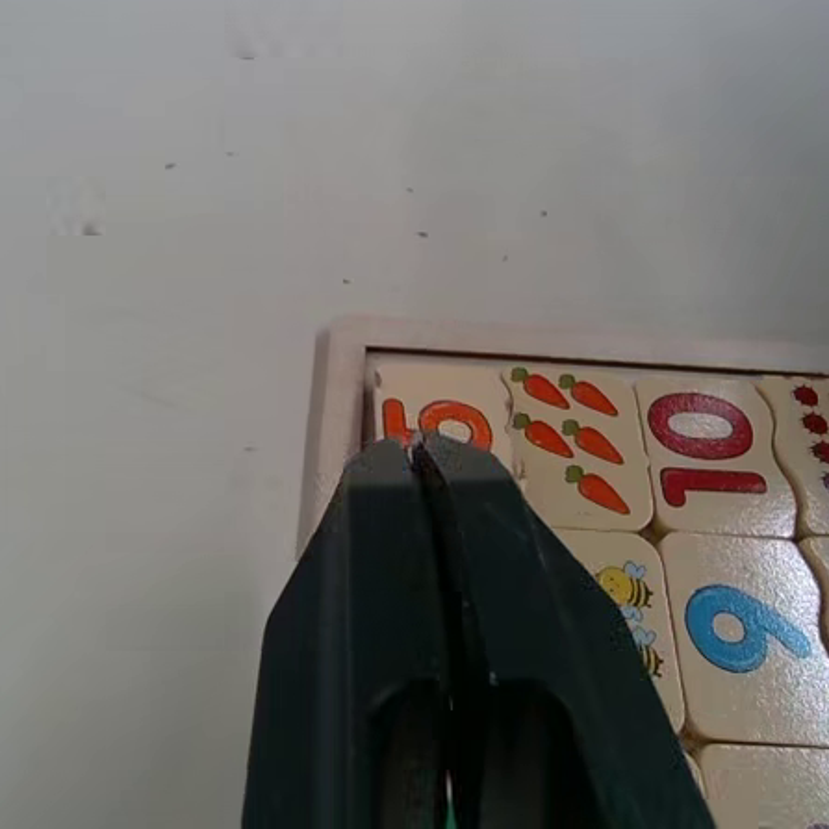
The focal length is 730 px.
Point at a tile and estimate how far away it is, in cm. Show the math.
Position in the image: (761, 681)
Opposite edges: (740, 539), (772, 742)
Size in pixels = sqrt((772 - 740)^2 + (742 - 539)^2) = 206 px
Actual size: about 3.5 cm
Distance = focal length * actual size / size in pixels = 730 * 3.5 / 206 = 12.4 cm
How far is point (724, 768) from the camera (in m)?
0.115
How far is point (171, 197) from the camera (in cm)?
18.7
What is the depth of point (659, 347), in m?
0.165
